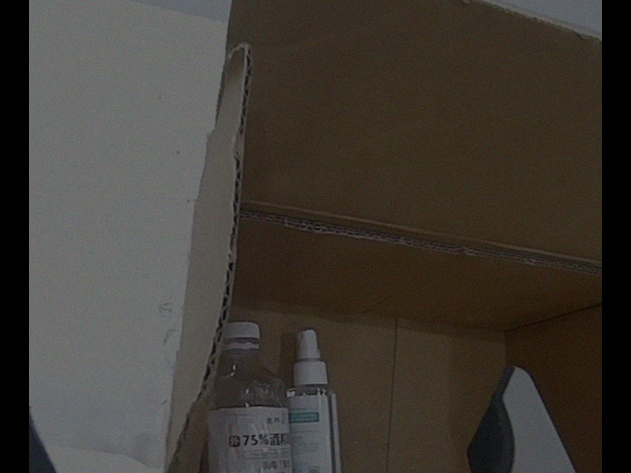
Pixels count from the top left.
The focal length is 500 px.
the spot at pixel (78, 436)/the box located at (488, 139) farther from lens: spot at pixel (78, 436)
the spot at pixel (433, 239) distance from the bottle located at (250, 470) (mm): 187
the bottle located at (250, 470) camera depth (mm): 305
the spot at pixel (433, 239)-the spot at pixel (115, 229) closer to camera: spot at pixel (433, 239)
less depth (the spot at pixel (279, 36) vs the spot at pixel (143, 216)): spot at pixel (279, 36)
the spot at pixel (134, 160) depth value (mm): 429
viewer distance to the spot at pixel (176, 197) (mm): 428
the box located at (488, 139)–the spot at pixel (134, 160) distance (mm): 299
